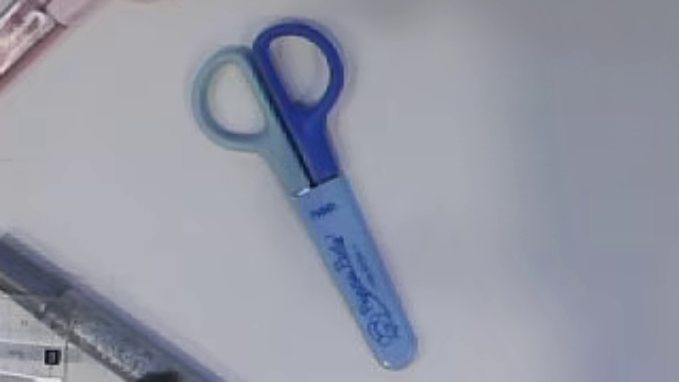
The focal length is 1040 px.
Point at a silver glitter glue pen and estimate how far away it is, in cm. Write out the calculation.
Position in the image: (75, 313)
Opposite edges: (120, 377), (152, 332)
Size in the image = √((152 - 120)² + (377 - 332)²) = 55 px
Physical size ≈ 1.8 cm
Depth = focal length × physical size / size in the image = 1040 × 1.8 / 55 = 34.0 cm
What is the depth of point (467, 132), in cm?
35.5
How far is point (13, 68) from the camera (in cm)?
35.7
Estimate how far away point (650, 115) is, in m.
0.353
